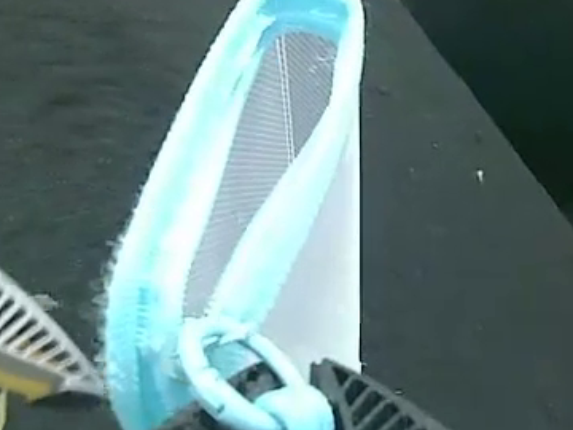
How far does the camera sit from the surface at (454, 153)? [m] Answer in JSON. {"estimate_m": 0.484}
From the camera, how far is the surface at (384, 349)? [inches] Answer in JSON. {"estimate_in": 14.7}
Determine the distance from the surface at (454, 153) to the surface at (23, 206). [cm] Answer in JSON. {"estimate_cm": 27.6}
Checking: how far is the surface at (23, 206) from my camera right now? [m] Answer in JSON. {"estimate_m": 0.341}
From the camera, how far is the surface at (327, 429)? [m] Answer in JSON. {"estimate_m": 0.107}
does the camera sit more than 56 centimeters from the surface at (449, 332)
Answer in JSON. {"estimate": false}
